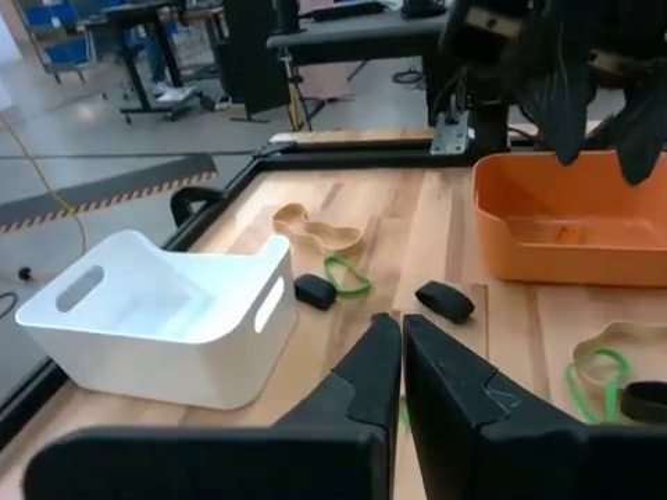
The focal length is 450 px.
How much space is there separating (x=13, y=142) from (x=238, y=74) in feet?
7.620

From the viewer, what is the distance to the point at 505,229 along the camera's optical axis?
0.383 m

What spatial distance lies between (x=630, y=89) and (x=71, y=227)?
2.947 meters

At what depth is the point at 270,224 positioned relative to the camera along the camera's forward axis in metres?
0.595

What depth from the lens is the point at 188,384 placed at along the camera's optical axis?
33.7cm

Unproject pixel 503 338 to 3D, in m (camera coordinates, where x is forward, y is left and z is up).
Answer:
(0.368, -0.143, -0.074)

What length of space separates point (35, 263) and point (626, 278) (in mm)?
2686

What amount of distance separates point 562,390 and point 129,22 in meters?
4.373

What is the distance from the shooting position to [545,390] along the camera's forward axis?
0.319m

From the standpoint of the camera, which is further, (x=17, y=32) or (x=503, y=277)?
(x=17, y=32)

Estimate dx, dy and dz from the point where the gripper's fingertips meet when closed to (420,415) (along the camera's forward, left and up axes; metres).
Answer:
(-0.025, 0.000, -0.011)

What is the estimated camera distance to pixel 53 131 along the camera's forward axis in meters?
4.454

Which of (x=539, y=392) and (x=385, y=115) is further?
(x=385, y=115)

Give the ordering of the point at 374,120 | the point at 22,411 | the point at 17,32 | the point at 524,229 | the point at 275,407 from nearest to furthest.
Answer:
1. the point at 275,407
2. the point at 22,411
3. the point at 524,229
4. the point at 374,120
5. the point at 17,32

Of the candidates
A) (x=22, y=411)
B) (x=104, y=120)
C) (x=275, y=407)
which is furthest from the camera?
(x=104, y=120)

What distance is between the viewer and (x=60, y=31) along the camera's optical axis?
520.4cm

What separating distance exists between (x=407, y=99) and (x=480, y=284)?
332.2cm

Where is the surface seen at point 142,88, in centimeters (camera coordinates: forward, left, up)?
(418.2, 172.7, 146.9)

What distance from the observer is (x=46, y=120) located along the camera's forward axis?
477.8 cm

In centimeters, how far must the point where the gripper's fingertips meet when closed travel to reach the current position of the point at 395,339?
2.1

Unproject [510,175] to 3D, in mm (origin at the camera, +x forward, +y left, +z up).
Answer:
(487, -196, 82)

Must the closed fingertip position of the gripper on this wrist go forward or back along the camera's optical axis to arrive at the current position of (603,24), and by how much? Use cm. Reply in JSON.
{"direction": "forward", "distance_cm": 12.6}

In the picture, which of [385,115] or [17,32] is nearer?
[385,115]

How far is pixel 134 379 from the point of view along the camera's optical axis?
355 millimetres

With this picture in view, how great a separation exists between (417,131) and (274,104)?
122.59 inches

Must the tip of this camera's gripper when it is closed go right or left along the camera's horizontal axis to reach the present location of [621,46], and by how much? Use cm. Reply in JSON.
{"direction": "right", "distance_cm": 14.4}

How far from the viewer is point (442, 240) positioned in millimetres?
504
